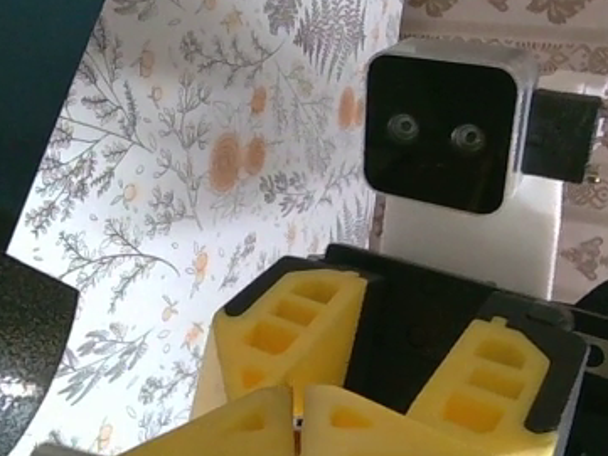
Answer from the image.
Query: In terms of depth, which comes first from the camera: the spot at (534,327) or the spot at (24,182)?
Result: the spot at (24,182)
Query: In this image, is the spot at (138,355) over 84cm away from the camera?
Result: no
Query: From this vantage point, how far off is the spot at (534,416)?
Result: about 12.7cm
